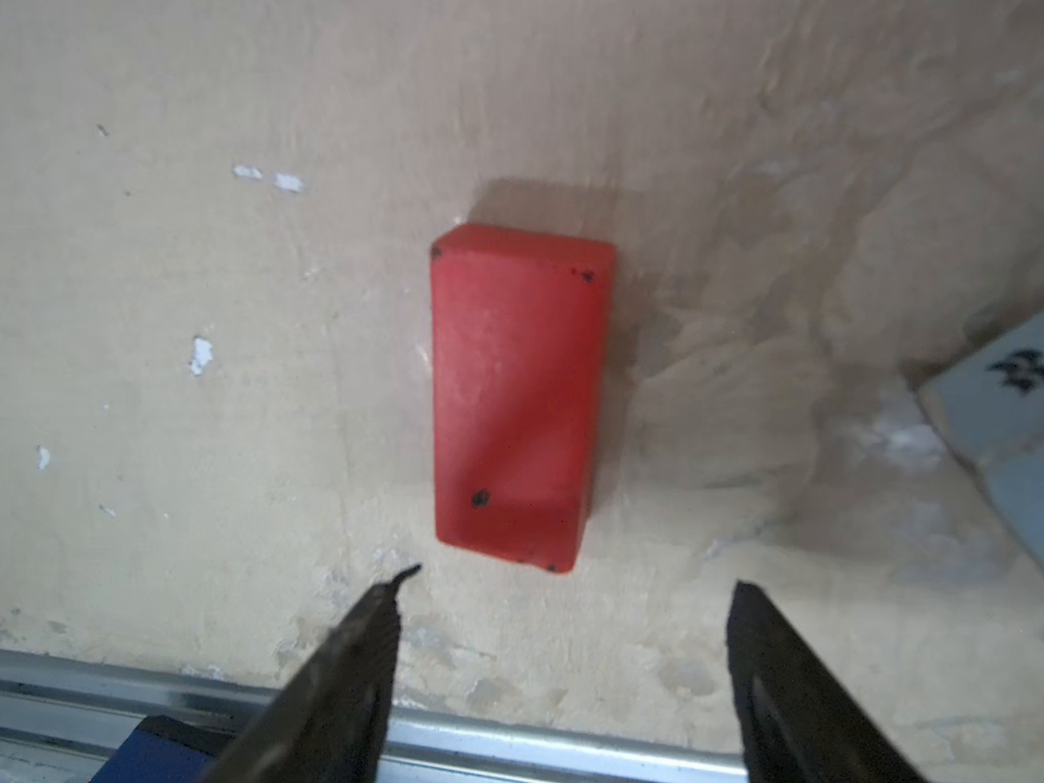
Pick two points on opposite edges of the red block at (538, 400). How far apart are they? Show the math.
Physical span ≈ 3.0 cm
Endpoints: (433, 389), (600, 408)
Span in the image = √((600 - 433)² + (408 - 389)²) = 168 px
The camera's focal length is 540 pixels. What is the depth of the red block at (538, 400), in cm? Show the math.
Distance from the camera = focal length × physical span / span in the image = 540 × 3.0 / 168 = 9.6 cm
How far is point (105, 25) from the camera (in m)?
0.106
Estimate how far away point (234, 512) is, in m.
0.147
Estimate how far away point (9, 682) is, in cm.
22.5
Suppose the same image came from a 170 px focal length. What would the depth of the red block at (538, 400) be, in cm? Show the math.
Distance from the camera = focal length × physical span / span in the image = 170 × 3.0 / 168 = 3.0 cm
